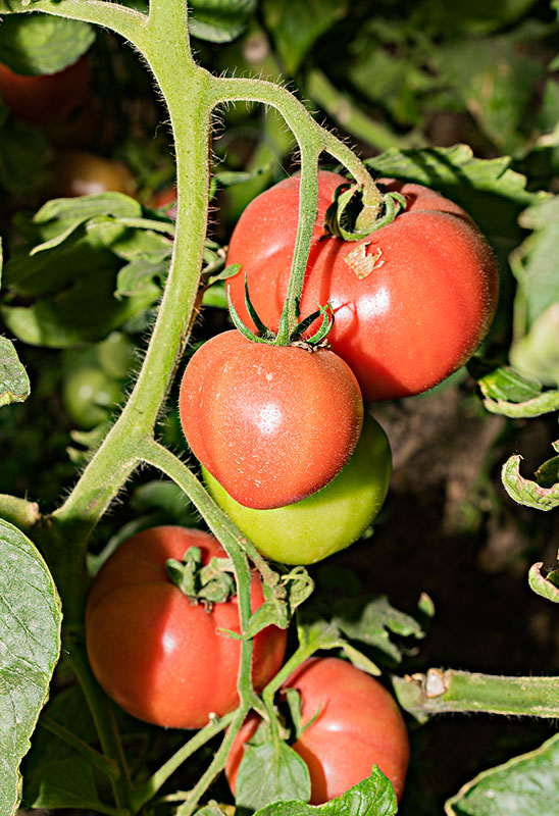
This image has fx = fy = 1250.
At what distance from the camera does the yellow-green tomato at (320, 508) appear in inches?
16.9 inches.
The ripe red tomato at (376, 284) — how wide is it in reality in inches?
3.6 inches.
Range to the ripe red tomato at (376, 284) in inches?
16.2 inches.
